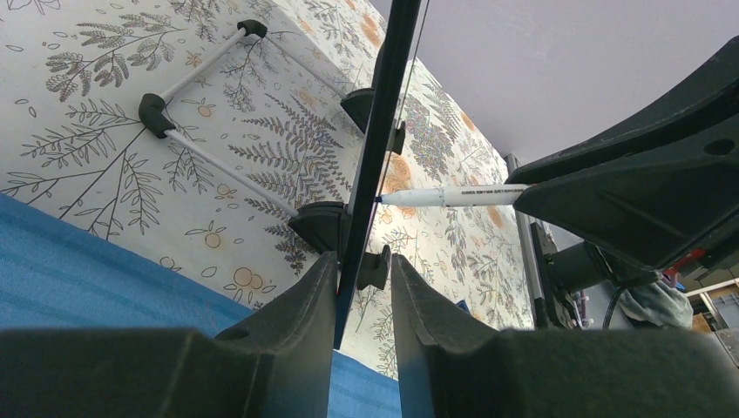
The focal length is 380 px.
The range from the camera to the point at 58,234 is 13.7cm.
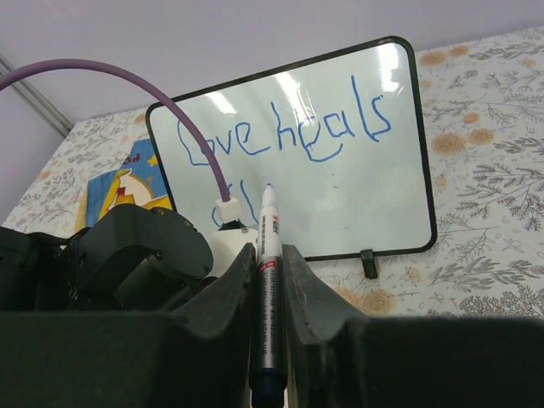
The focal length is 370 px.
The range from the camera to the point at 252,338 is 10.3cm.
